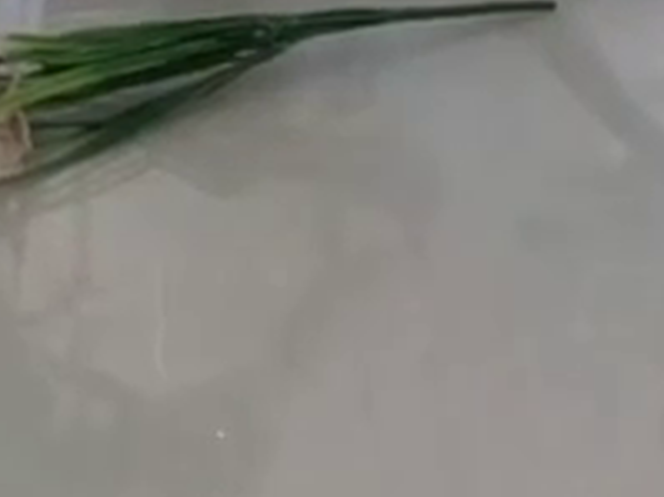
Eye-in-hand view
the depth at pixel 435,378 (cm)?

about 34 centimeters

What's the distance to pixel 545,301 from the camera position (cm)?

about 37 centimeters

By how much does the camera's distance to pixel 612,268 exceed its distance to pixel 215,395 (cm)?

about 5 centimeters

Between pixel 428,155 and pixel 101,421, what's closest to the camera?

pixel 101,421

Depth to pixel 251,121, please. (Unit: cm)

about 45 centimeters

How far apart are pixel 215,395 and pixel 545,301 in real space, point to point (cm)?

about 12 centimeters

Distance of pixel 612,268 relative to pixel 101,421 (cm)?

about 18 centimeters

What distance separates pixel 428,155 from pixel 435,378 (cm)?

about 12 centimeters

